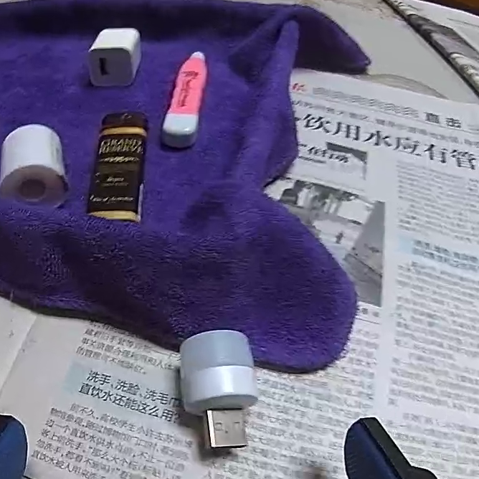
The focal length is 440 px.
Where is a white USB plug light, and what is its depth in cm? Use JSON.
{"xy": [218, 376], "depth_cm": 12.4}
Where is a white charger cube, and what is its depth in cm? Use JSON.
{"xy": [115, 57], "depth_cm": 21.8}
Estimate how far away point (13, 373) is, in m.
0.148
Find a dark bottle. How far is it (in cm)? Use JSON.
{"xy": [117, 167], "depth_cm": 18.0}
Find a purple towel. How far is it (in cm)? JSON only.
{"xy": [149, 273], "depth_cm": 13.5}
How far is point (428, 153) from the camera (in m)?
0.205
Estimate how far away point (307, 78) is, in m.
0.245
